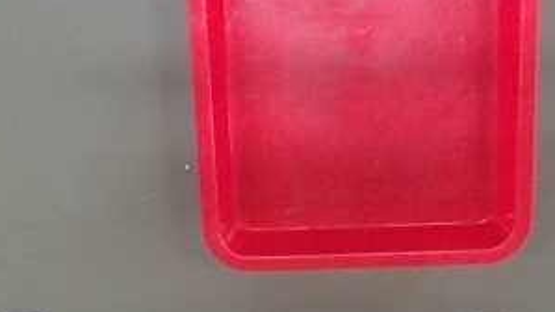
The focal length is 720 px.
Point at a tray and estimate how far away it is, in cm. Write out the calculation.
Pixel: (362, 54)
Edge pixels: (191, 60), (536, 47)
Apparent span = sqrt((536 - 191)^2 + (60 - 47)^2) = 345 px
True span: about 26.6 cm
Depth = focal length * true span / apparent span = 720 * 26.6 / 345 = 55.5 cm
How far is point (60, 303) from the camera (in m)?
0.619
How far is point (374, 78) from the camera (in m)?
0.582
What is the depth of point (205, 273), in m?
0.614
